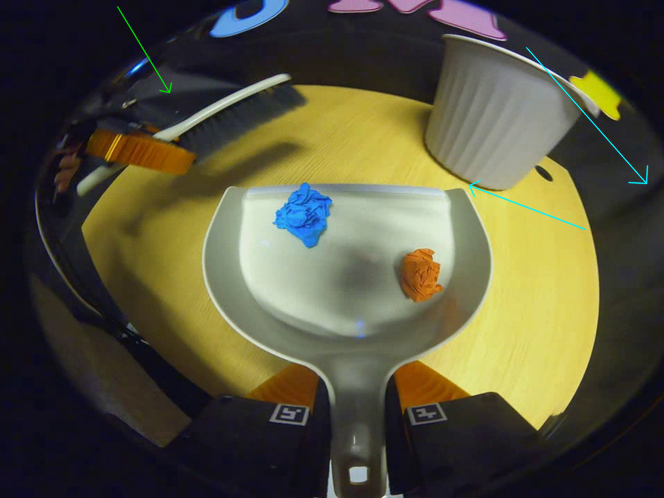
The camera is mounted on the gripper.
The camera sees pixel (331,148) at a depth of 29.4 cm.
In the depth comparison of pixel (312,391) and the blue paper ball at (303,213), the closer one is pixel (312,391).
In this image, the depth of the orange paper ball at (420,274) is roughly 14.4 cm.
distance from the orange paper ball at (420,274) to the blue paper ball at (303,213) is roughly 10.0 cm
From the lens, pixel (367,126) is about 32.0 cm away.
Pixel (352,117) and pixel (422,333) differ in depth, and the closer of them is pixel (422,333).
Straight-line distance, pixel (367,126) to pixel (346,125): 3.7 cm.
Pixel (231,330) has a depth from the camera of 18.9 cm.
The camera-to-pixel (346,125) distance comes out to 32.6 cm.
